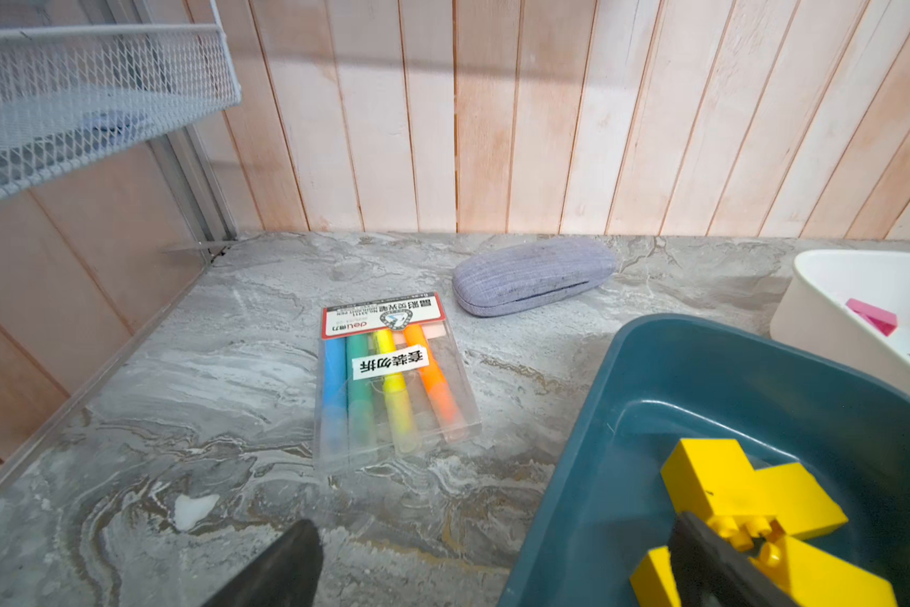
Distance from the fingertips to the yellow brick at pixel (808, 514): 18.9 cm.
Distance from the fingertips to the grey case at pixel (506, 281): 22.3 cm.
